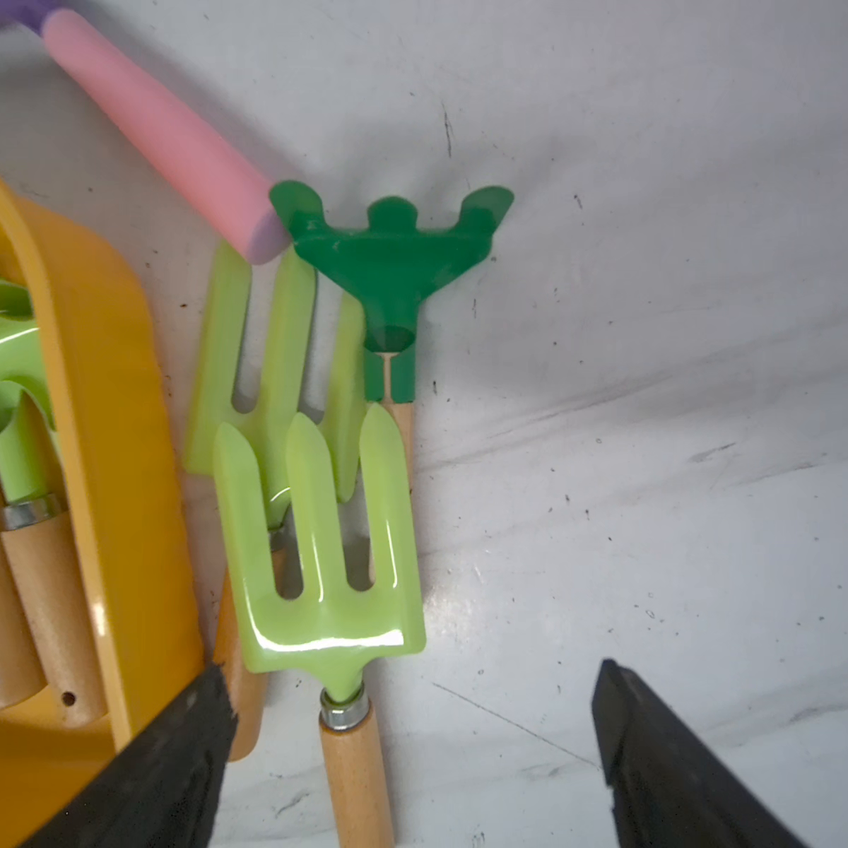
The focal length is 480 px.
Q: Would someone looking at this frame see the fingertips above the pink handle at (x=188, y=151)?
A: No.
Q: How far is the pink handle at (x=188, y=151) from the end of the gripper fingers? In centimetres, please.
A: 17.2 centimetres.
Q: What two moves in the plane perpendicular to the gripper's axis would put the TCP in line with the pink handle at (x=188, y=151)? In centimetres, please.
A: 8.0 centimetres to the left and 9.3 centimetres up.
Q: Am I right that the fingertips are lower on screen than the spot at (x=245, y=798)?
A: No.
